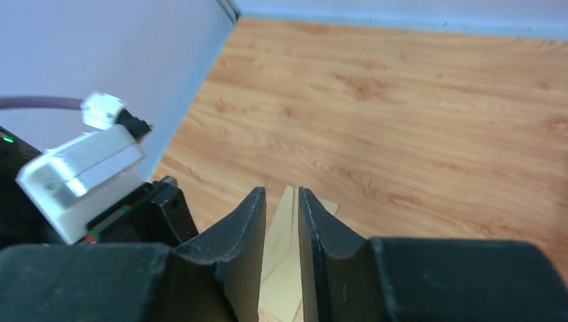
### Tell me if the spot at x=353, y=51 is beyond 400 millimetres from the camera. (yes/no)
yes

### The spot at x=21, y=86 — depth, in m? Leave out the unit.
0.515

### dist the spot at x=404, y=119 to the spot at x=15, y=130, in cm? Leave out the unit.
71.6

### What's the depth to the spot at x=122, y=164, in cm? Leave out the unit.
15.5

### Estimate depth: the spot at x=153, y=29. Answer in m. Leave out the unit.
0.679

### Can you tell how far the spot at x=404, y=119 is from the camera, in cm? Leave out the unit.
52.6

